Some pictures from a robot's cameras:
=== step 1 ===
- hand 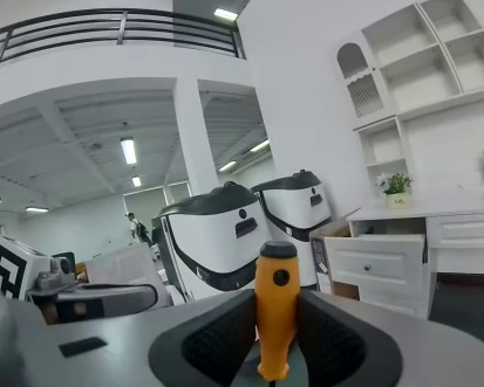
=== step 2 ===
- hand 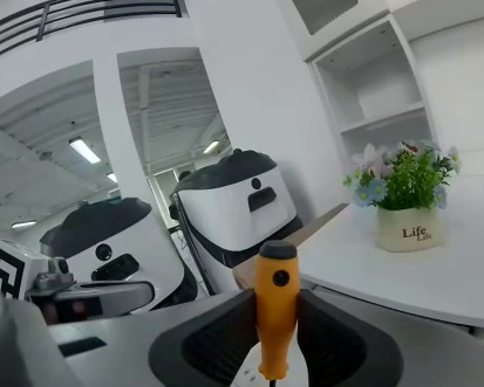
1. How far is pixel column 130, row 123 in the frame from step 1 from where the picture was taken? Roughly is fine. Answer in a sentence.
I'd say 264 cm.
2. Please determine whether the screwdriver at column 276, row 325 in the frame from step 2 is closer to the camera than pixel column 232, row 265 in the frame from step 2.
yes
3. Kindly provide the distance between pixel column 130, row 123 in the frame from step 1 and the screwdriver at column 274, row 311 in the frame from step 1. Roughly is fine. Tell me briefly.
Approximately 335 cm.
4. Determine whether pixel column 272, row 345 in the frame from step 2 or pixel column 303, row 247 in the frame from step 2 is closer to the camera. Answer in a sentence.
That's pixel column 272, row 345 in the frame from step 2.
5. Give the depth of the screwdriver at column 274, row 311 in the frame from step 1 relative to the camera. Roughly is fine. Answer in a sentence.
I'd say 9 cm.
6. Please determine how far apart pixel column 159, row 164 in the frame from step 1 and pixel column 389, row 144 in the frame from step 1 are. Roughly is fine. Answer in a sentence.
It's about 499 cm.
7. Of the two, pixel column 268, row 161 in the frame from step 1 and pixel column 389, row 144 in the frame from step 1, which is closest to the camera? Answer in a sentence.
Pixel column 389, row 144 in the frame from step 1 is closest.
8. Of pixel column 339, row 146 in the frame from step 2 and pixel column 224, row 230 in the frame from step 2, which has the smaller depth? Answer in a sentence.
It's pixel column 339, row 146 in the frame from step 2.
